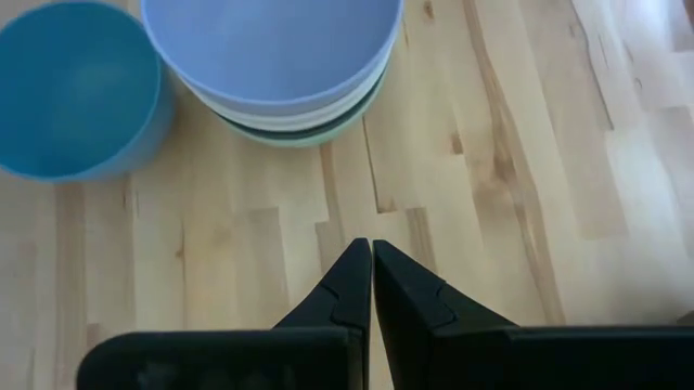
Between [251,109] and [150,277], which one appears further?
[150,277]

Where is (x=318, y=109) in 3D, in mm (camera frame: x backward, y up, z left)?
(-208, 50, 16)

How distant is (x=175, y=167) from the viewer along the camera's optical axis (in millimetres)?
324

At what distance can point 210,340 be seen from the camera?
0.034 metres

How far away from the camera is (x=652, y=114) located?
329 mm

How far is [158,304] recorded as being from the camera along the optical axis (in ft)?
0.991

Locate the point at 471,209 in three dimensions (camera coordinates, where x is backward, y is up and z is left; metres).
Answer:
(-0.315, -0.013, -0.112)

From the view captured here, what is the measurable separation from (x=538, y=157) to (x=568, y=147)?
0.101ft

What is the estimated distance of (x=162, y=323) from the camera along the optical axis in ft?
0.982

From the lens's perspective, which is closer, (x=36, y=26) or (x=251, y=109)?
(x=251, y=109)

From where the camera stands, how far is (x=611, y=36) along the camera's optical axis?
34.4 centimetres

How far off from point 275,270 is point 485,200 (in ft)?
0.642

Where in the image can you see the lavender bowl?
(271, 49)

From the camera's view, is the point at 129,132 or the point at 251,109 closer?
the point at 251,109

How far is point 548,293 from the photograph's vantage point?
0.301 metres

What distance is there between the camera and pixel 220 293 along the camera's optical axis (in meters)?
0.304

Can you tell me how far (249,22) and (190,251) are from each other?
0.196 m

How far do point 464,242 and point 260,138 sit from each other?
0.634ft
